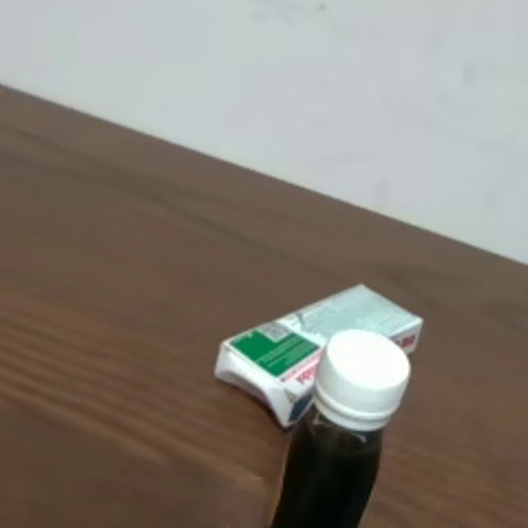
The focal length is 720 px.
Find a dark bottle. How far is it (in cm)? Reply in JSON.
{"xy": [363, 372], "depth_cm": 23.1}
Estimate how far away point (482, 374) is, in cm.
45.8
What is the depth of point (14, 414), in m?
0.32
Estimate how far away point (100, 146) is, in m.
0.58
